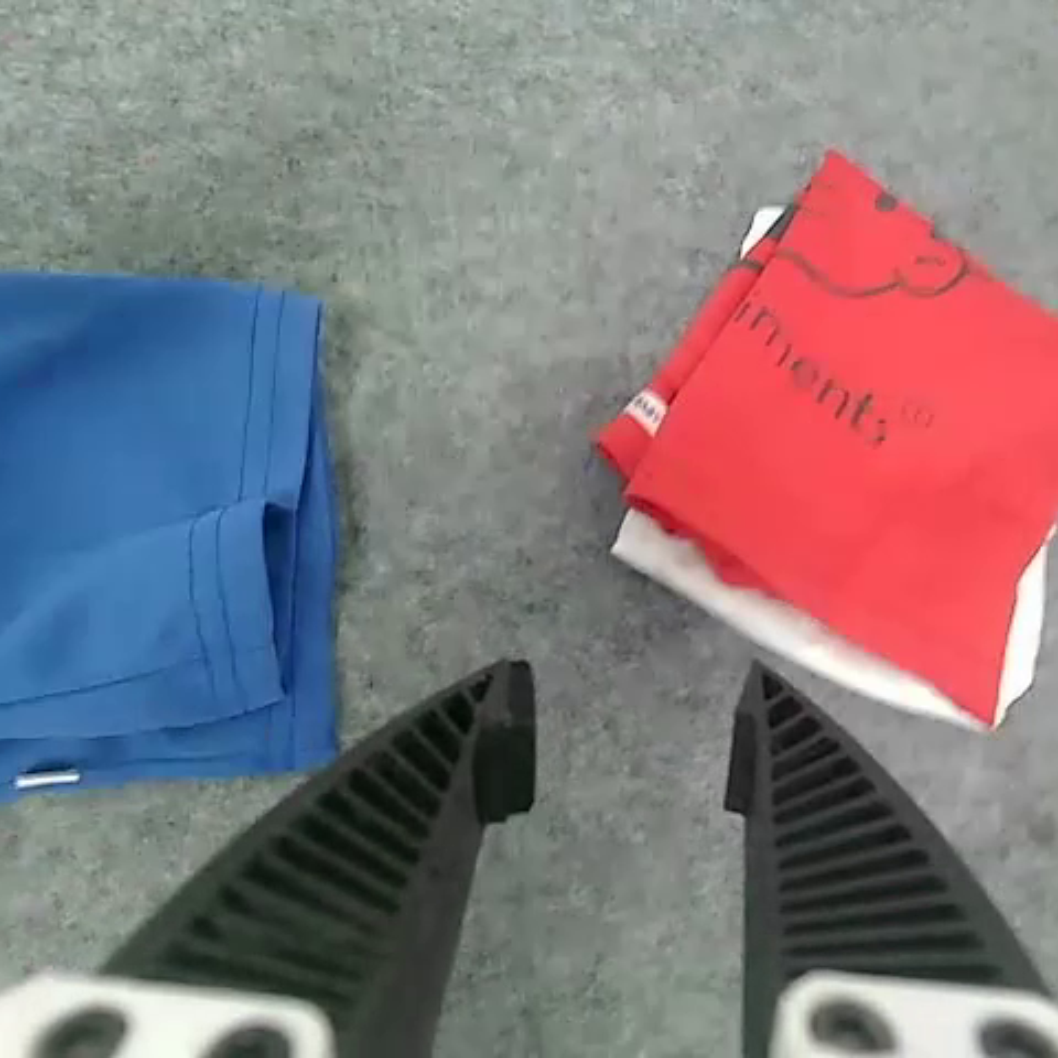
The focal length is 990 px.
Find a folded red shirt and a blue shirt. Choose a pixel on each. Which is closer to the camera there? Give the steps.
Folded red shirt: at (878, 430), depth ≈ 35.6 cm
Blue shirt: at (76, 510), depth ≈ 27.5 cm
Depths: 27.5 < 35.6
Answer: blue shirt
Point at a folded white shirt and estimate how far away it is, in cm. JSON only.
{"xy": [814, 635], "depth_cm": 34.3}
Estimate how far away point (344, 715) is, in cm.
30.0
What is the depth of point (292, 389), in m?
0.29
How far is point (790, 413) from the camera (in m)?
0.34
